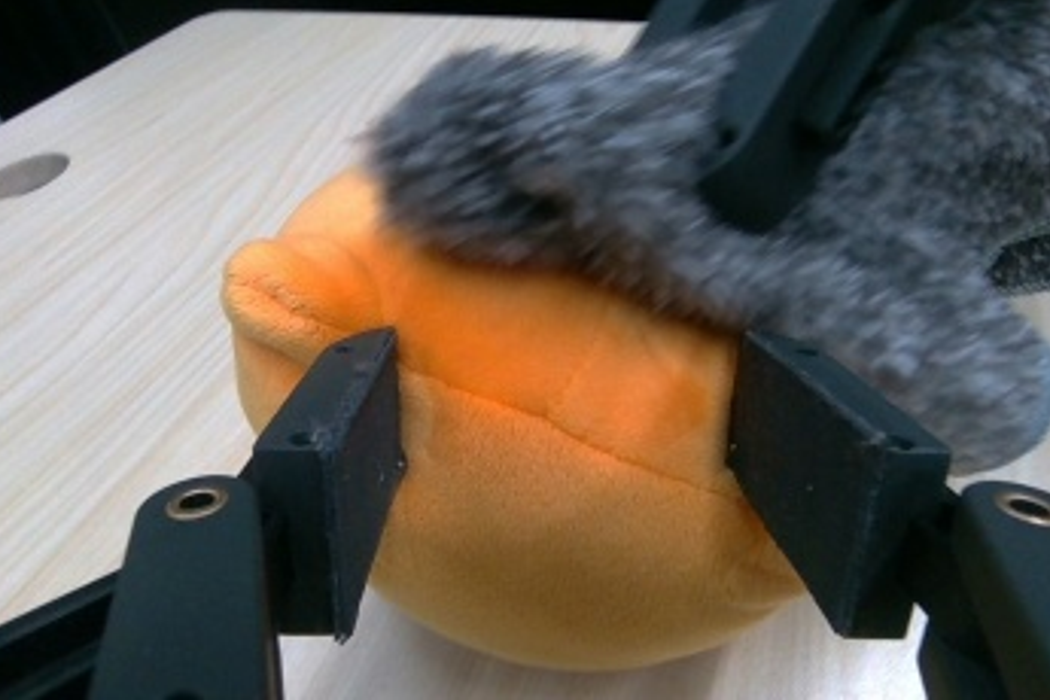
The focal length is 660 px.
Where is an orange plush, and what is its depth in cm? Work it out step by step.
Pixel: (576, 552)
Opposite edges: (428, 624), (580, 278)
Size in the image = √((580 - 428)² + (624 - 278)²) = 378 px
Physical size ≈ 6.0 cm
Depth = focal length · physical size / size in the image = 660 · 6.0 / 378 = 10.5 cm
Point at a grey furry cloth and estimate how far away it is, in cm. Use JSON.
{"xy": [975, 205], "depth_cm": 11.0}
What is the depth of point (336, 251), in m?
0.105
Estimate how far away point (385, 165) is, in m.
0.099
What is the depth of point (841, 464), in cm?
7.0
